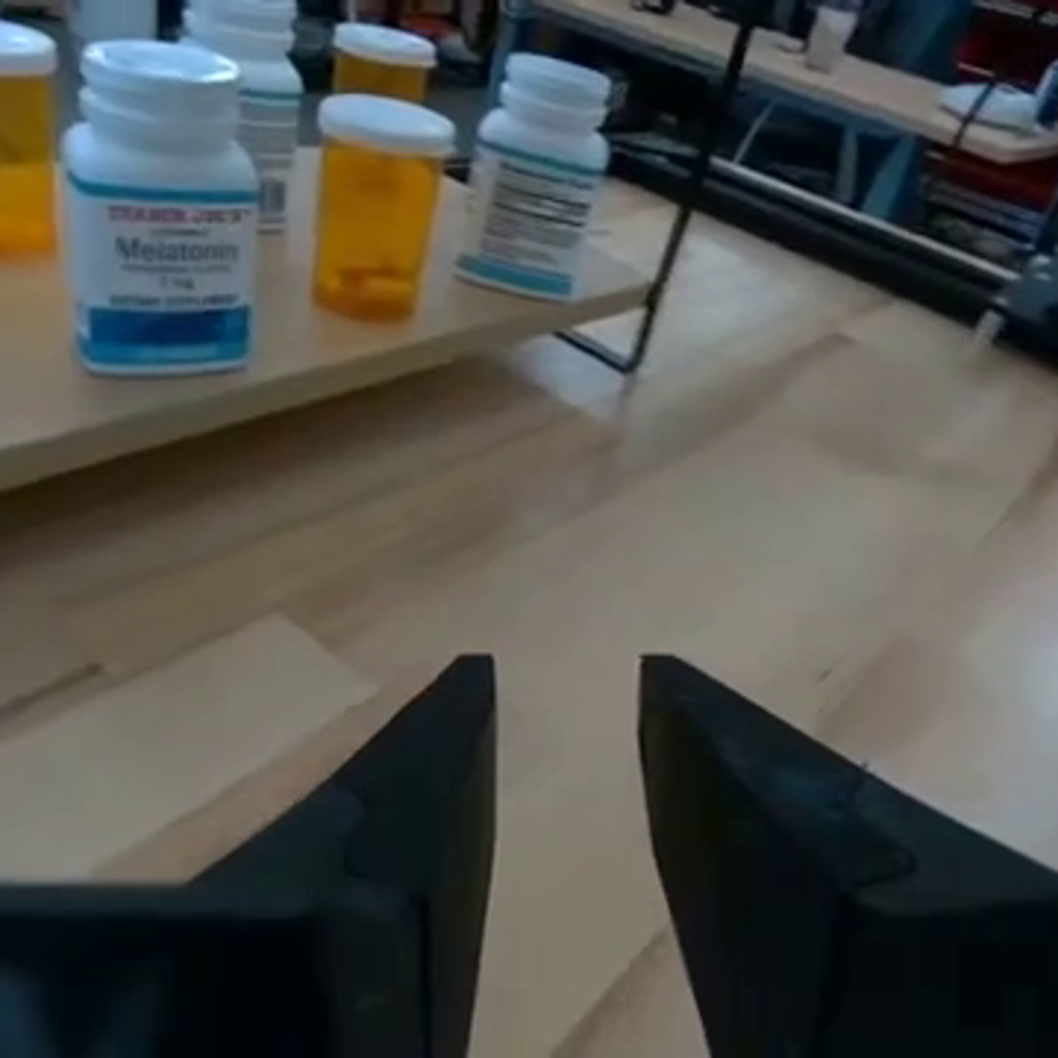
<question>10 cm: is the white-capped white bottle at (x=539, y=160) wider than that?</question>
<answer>no</answer>
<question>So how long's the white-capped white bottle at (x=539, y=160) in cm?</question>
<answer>8.6 cm</answer>
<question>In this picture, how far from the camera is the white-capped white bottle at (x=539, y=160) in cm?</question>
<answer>35.7 cm</answer>
